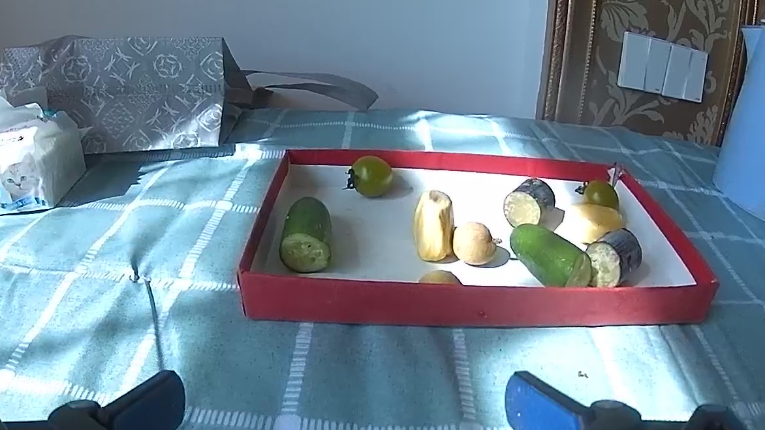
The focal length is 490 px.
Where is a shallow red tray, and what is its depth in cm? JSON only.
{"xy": [268, 297], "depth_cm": 27.1}
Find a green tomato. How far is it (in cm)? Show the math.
Position in the image: (369, 176)
Opposite edges: (351, 166), (390, 185)
Size in pixels = √((390 − 351)² + (185 − 166)²) = 43 px
Real size ≈ 3.5 cm
Depth = focal length × real size / size in pixels = 490 × 3.5 / 43 = 39.9 cm
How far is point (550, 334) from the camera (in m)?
0.273
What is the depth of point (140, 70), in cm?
45.7
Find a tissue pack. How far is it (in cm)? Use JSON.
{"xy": [18, 170], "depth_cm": 36.7}
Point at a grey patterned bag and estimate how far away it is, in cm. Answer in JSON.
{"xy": [141, 93], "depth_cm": 47.1}
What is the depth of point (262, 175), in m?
0.447
